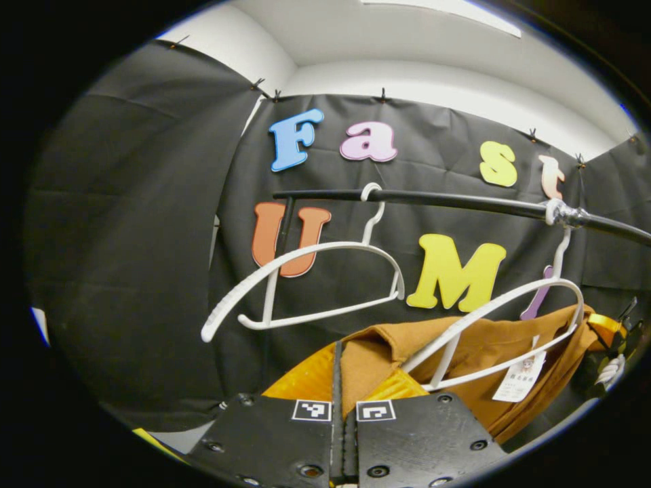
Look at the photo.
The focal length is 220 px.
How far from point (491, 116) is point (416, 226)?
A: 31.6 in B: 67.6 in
A
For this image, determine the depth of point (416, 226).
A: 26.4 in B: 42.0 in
A
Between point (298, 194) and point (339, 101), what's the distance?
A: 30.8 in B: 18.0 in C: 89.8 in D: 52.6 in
A
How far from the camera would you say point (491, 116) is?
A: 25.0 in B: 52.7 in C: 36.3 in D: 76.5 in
A
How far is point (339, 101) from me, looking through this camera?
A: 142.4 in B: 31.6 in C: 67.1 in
B
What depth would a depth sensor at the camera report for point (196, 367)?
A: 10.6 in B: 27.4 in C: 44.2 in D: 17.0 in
B
